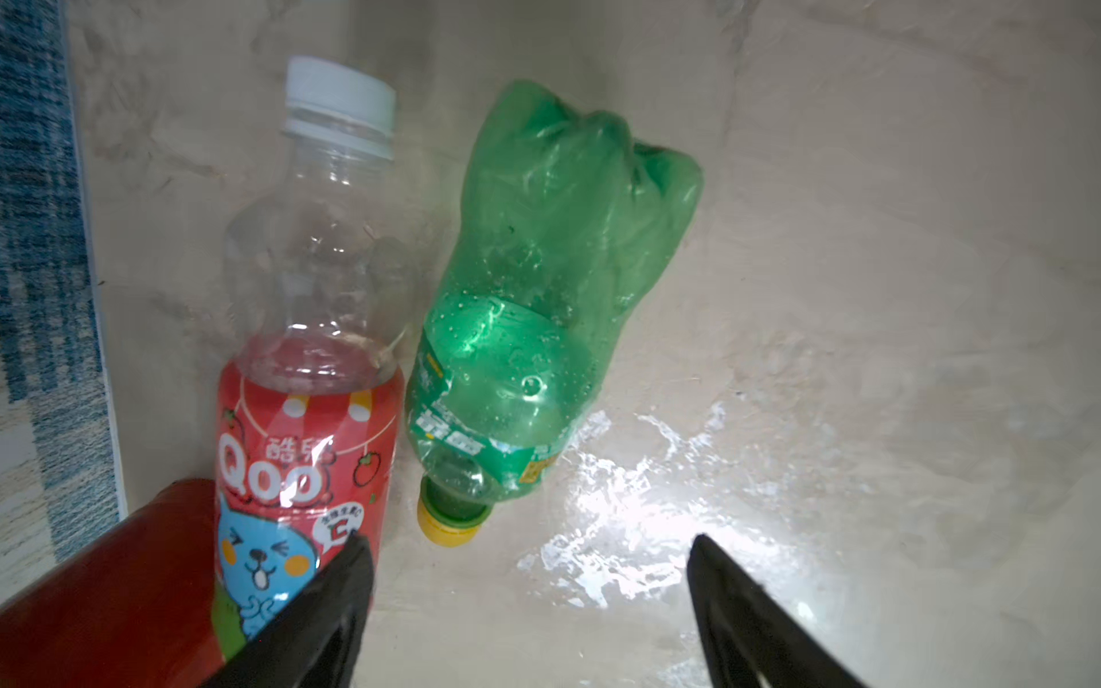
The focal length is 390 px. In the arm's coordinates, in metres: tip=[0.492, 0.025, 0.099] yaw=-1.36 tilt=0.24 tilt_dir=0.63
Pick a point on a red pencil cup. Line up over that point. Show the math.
Red pencil cup: pixel (118, 595)
Going straight down, the gripper lands at: (543, 478)
Error right in the picture ~ -0.163 m
Error up in the picture ~ -0.056 m
Picture right, in the arm's axes = (cos(yaw), sin(yaw)) = (cos(-1.36), sin(-1.36)) = (0.209, -0.978)
Picture up, in the arm's axes = (-sin(yaw), cos(yaw)) = (0.978, 0.209)
Move = error right * picture right + error up * picture up = -0.163 * (0.209, -0.978) + (-0.056) * (0.978, 0.209) = (-0.089, 0.148) m
Goal = tip + move = (0.492, 0.025) + (-0.089, 0.148) = (0.403, 0.173) m
Length of the move = sqrt((-0.089)**2 + 0.148**2) = 0.173 m
Lined up before moving (within 0.02 m)? 0.173 >= 0.02, so no
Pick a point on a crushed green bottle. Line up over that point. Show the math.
Crushed green bottle: pixel (537, 309)
Going straight down, the gripper lands at: (543, 478)
Error right in the picture ~ -0.001 m
Error up in the picture ~ 0.052 m
Picture right, in the arm's axes = (cos(yaw), sin(yaw)) = (cos(-1.36), sin(-1.36)) = (0.209, -0.978)
Picture up, in the arm's axes = (-sin(yaw), cos(yaw)) = (0.978, 0.209)
Move = error right * picture right + error up * picture up = -0.001 * (0.209, -0.978) + 0.052 * (0.978, 0.209) = (0.051, 0.012) m
Goal = tip + move = (0.492, 0.025) + (0.051, 0.012) = (0.543, 0.037) m
Length of the move = sqrt(0.051**2 + 0.012**2) = 0.052 m
Lined up before moving (within 0.02 m)? 0.052 >= 0.02, so no
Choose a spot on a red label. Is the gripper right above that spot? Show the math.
Red label: pixel (304, 442)
Going straight down, the gripper lands at: (543, 478)
Error right in the picture ~ -0.074 m
Error up in the picture ~ 0.013 m
Picture right, in the arm's axes = (cos(yaw), sin(yaw)) = (cos(-1.36), sin(-1.36)) = (0.209, -0.978)
Picture up, in the arm's axes = (-sin(yaw), cos(yaw)) = (0.978, 0.209)
Move = error right * picture right + error up * picture up = -0.074 * (0.209, -0.978) + 0.013 * (0.978, 0.209) = (-0.003, 0.075) m
Goal = tip + move = (0.492, 0.025) + (-0.003, 0.075) = (0.489, 0.100) m
Length of the move = sqrt((-0.003)**2 + 0.075**2) = 0.075 m
Lined up (within 0.02 m)? 0.075 >= 0.02, so no
